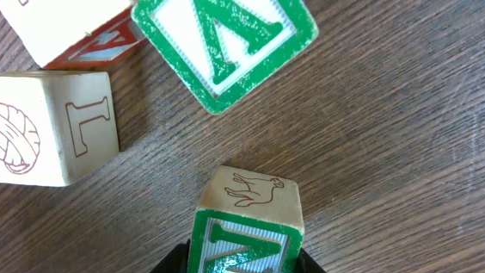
sideways and vertical correction to aim the gripper at the plain cube at <78, 34> in mm? -> 36 to the left and 70 up
Please give the three-axis offset from the jaws to the green-faced cube at <225, 41>. (Unit: mm) -> 2 to the left, 68 up and 9 back
What is the depth value of the plain cube at <78, 34> in mm? Leave out the unit. -> 62
